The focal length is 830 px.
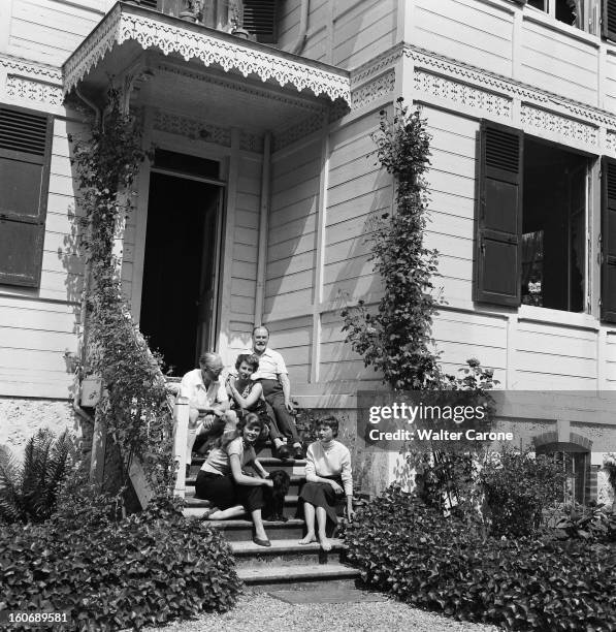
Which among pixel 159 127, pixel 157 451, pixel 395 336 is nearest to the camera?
pixel 157 451

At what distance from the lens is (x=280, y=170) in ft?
35.4

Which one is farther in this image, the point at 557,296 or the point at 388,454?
the point at 557,296

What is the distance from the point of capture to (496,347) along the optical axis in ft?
30.6

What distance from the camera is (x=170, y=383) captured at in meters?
8.06

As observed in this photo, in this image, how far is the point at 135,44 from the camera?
845cm

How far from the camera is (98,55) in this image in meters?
8.54

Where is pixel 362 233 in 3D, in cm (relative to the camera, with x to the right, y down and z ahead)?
(60, -90, 916)

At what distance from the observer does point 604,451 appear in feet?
32.9

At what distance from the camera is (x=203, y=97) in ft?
32.6

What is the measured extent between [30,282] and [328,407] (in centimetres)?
351

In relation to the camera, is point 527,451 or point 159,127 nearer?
point 527,451

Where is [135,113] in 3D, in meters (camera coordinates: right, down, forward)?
(-2.10, -2.47, 10.11)

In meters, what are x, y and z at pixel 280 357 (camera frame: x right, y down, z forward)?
(-0.30, 0.45, 9.01)

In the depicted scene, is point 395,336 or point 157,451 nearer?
point 157,451

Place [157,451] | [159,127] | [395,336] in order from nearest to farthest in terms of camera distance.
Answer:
[157,451] < [395,336] < [159,127]

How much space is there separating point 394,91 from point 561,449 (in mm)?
4563

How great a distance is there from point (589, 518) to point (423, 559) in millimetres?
1754

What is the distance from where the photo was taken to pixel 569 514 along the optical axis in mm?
8594

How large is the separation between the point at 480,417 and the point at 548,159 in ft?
13.6

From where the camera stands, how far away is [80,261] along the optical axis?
9.43 metres

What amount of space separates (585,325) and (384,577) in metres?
4.73

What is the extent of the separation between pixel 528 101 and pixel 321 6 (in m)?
2.85
